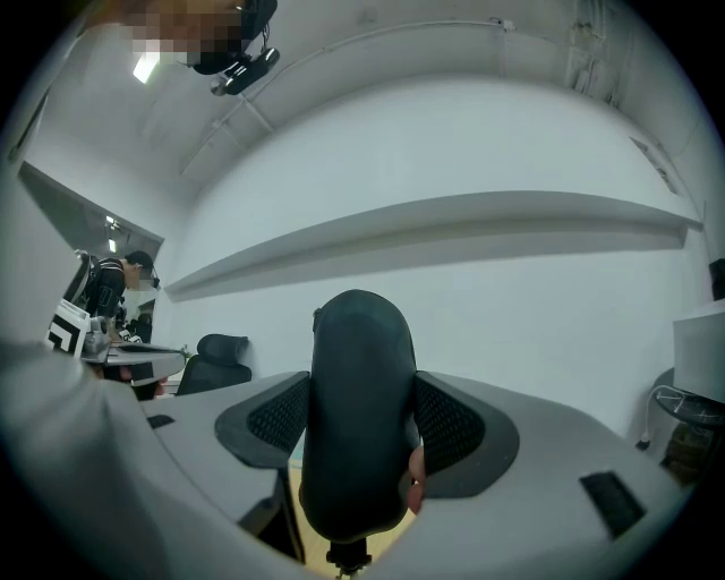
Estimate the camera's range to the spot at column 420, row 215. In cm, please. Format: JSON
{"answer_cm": 55.3}
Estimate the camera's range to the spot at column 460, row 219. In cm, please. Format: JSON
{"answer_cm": 55.0}
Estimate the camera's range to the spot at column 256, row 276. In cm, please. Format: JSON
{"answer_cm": 90.4}
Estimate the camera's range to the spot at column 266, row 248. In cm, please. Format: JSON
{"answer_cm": 76.3}
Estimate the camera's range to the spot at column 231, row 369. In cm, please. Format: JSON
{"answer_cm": 64.5}
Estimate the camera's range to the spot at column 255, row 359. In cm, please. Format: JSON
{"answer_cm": 75.8}
